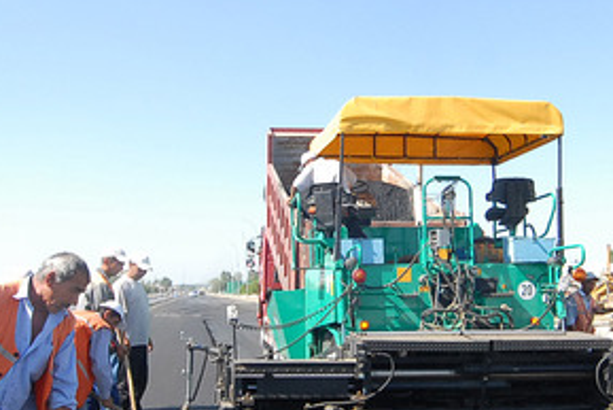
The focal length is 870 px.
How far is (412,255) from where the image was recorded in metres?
8.48

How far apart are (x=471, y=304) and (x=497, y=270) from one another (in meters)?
0.47

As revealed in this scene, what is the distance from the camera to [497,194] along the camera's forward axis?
8.78m

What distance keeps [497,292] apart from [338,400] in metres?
1.92

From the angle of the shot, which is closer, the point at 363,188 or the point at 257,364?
the point at 257,364

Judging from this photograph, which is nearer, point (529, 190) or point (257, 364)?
point (257, 364)

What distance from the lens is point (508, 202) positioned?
8.68 meters

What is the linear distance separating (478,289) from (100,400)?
136 inches

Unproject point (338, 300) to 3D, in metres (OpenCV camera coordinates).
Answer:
(0.30, 0.87, 7.94)

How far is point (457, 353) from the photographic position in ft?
23.6

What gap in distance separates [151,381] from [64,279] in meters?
9.71

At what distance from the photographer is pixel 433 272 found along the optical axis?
26.2 ft

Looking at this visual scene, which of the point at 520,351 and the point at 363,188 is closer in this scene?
the point at 520,351

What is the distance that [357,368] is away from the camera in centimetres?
698

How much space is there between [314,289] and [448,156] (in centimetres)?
201

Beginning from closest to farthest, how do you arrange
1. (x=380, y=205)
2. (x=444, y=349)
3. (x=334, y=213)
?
(x=444, y=349), (x=334, y=213), (x=380, y=205)

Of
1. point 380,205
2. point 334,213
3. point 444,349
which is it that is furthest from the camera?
point 380,205

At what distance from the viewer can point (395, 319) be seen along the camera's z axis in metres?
7.90

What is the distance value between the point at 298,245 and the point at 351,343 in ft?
9.45

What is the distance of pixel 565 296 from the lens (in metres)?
8.00

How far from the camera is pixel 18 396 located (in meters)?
3.98

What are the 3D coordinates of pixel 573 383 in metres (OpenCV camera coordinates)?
(2.37, 1.59, 7.46)

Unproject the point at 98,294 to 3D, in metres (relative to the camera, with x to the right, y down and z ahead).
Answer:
(-1.80, 0.79, 7.94)
